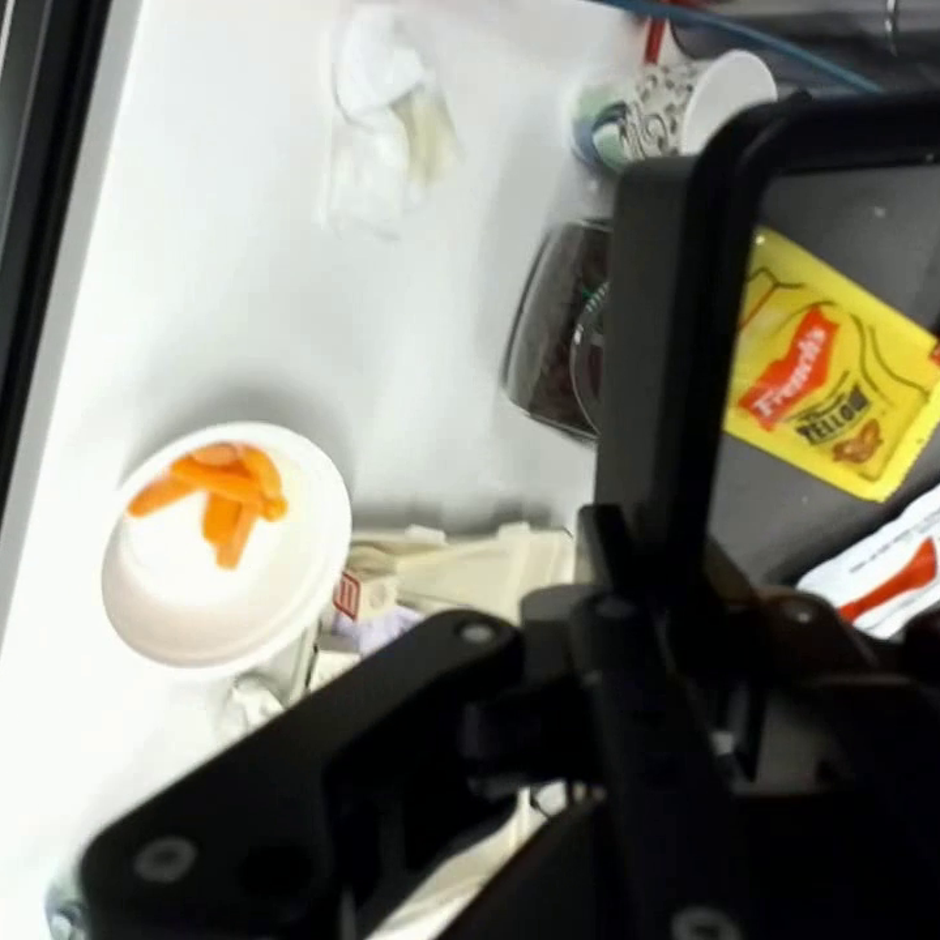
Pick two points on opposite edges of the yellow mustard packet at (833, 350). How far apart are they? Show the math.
Physical size ≈ 3.8 cm
Edges: (768, 452), (870, 295)
Size in pixels = √((870 - 768)² + (452 - 295)²) = 187 px
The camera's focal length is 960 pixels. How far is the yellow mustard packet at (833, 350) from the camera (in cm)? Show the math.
Distance = focal length · physical size / size in pixels = 960 · 3.8 / 187 = 19.5 cm
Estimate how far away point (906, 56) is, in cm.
58.2
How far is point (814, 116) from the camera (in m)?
0.124
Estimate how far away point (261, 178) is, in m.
0.472
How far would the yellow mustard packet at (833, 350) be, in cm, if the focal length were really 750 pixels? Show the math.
Distance = focal length · physical size / size in pixels = 750 · 3.8 / 187 = 15.2 cm
